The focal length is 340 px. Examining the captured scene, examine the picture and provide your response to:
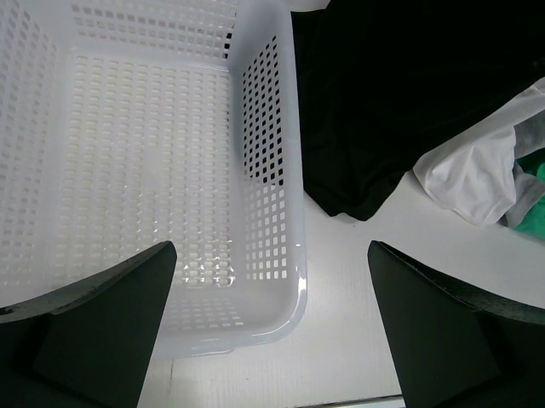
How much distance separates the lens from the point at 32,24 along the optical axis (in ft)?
1.018

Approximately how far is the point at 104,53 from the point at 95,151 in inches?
4.58

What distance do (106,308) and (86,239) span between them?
27.9 centimetres

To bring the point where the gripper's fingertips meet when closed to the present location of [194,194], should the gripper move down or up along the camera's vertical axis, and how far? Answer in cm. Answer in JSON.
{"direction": "up", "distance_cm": 3.4}

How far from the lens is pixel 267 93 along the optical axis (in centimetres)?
34.3

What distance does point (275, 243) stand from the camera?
30.6 centimetres

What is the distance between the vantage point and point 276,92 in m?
0.330

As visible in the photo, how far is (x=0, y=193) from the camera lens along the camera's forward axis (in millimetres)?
272

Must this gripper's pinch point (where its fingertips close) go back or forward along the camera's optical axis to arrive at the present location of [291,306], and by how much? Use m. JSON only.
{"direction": "forward", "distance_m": 0.123}

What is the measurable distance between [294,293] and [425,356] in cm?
18.4

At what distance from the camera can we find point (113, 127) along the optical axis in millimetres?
362

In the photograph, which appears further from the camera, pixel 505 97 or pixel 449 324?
pixel 505 97

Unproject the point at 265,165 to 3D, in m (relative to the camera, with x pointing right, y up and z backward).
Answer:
(-0.009, 0.044, -0.336)

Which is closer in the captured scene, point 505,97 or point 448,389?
point 448,389

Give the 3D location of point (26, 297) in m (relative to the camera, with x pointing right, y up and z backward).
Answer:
(-0.220, -0.078, -0.294)

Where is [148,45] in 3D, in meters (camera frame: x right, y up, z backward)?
(-0.143, 0.186, -0.376)

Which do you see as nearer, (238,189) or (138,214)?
(138,214)

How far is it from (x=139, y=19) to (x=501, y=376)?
41.2 cm

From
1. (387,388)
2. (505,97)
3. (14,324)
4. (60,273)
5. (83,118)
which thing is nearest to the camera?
(14,324)

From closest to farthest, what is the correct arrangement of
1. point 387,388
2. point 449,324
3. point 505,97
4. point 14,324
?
1. point 14,324
2. point 449,324
3. point 505,97
4. point 387,388

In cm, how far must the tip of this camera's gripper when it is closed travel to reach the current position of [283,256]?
14.5

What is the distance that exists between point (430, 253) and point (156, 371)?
1.196 ft

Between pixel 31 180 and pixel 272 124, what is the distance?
0.233 metres

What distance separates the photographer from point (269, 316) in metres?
0.276

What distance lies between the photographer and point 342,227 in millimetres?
420

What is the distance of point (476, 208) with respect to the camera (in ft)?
1.526

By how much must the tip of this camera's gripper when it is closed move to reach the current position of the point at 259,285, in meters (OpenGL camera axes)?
(-0.013, -0.056, -0.174)
